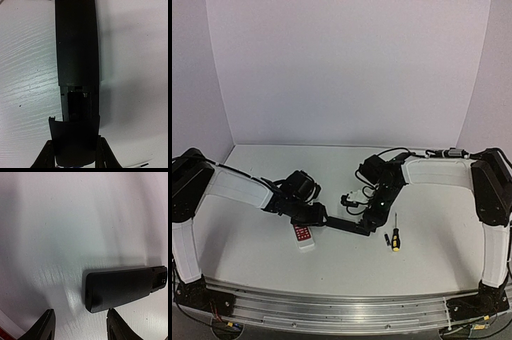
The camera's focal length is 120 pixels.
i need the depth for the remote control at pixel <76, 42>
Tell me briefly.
Somewhere near 9.9 cm.

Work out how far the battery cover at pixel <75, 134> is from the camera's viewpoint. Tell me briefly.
About 8.1 cm.

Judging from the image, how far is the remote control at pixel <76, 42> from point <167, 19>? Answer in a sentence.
I'd say 11.3 cm.

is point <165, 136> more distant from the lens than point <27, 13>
yes

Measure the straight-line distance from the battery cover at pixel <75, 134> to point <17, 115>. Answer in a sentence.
It comes to 8.8 cm.

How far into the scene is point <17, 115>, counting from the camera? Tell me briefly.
Close to 12.8 cm.

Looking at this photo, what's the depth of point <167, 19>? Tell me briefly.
Roughly 10.6 cm from the viewpoint.

